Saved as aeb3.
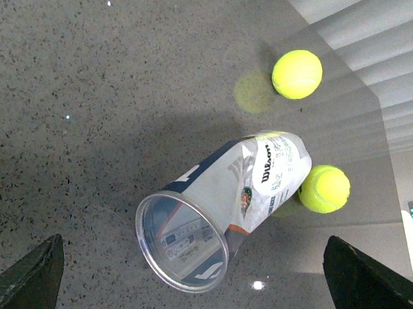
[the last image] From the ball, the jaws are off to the left as seen in the photo.
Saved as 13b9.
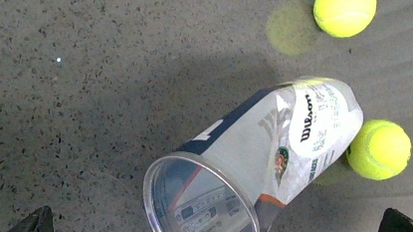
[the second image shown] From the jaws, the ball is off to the right as seen in the photo.
